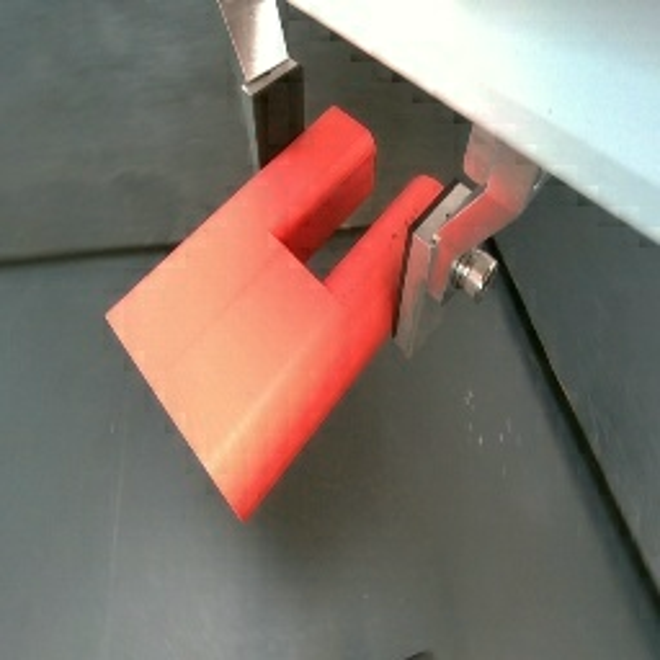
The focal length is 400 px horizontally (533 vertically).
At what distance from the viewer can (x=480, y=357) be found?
0.25 meters

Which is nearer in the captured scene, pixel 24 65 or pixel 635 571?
pixel 635 571

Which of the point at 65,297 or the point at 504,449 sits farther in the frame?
the point at 65,297

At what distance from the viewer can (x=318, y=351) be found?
11.4cm

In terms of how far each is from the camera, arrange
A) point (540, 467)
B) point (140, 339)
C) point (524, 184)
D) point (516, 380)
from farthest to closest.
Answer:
point (516, 380) > point (540, 467) > point (140, 339) > point (524, 184)

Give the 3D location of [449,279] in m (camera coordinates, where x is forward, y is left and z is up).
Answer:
(0.116, -0.037, 0.011)

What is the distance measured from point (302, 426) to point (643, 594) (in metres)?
0.19

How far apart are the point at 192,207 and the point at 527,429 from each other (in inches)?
9.31

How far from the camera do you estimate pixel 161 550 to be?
191 mm

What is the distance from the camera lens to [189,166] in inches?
10.58

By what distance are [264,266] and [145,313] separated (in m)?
0.04

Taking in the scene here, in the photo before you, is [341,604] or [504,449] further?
[504,449]

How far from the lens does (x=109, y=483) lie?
0.20 meters

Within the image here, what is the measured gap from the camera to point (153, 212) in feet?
0.89

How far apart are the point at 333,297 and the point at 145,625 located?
0.475 ft

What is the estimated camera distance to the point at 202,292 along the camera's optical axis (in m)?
0.12

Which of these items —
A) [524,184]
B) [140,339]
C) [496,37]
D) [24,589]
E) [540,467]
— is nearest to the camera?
[496,37]

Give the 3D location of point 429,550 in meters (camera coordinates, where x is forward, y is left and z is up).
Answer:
(0.197, -0.053, -0.082)

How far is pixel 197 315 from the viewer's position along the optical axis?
0.12 meters

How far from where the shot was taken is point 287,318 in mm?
117

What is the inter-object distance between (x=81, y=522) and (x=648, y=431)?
28.5 cm

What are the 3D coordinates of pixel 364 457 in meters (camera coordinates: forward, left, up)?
(0.219, -0.023, -0.052)

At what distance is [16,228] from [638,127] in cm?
32.0
